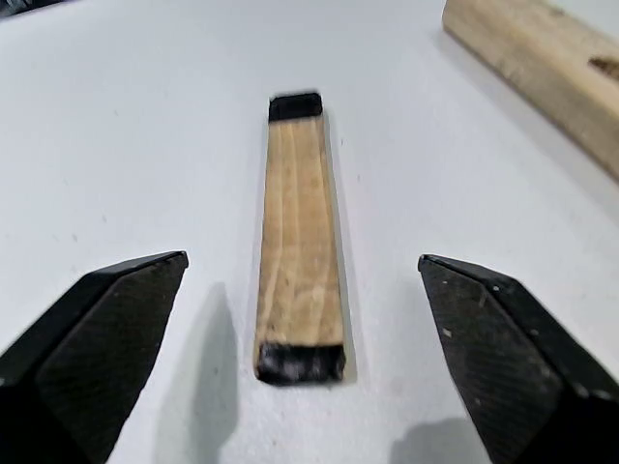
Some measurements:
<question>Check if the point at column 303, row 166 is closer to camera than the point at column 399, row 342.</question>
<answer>no</answer>
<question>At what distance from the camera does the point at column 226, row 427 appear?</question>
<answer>0.084 m</answer>
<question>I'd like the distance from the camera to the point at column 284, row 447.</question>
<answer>0.080 m</answer>
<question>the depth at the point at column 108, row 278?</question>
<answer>0.066 m</answer>
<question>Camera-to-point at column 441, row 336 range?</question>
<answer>0.082 m</answer>
